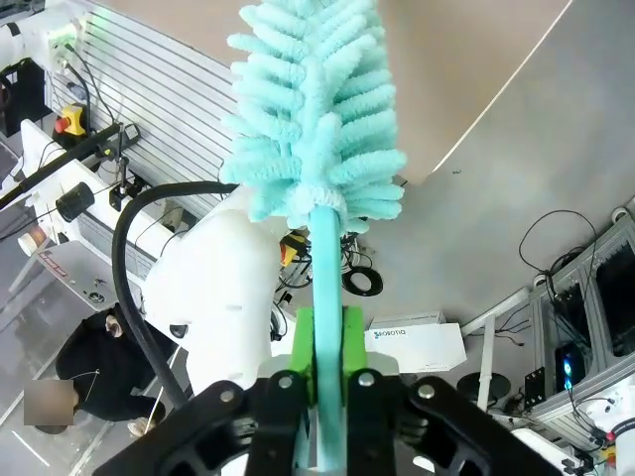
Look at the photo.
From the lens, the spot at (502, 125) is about 44.8in away.
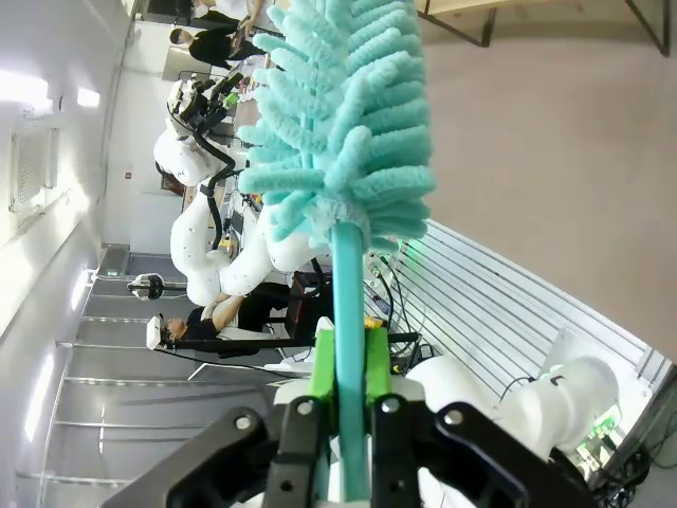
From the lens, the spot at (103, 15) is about 121.2in away.
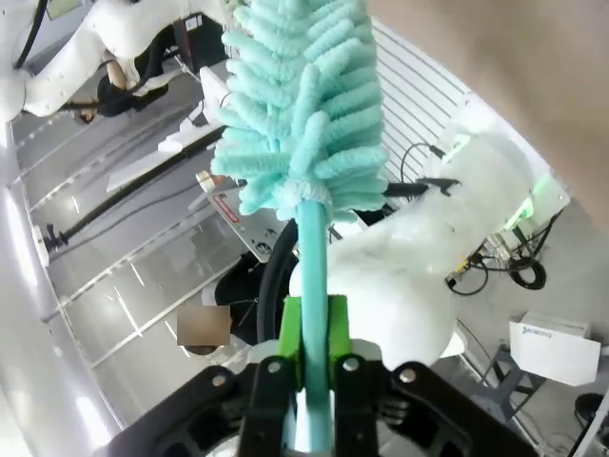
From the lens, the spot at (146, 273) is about 106.5in away.
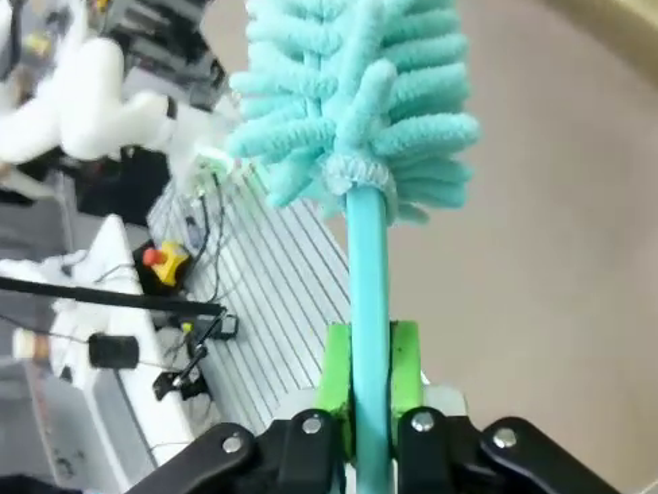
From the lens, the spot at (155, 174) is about 92.1in away.
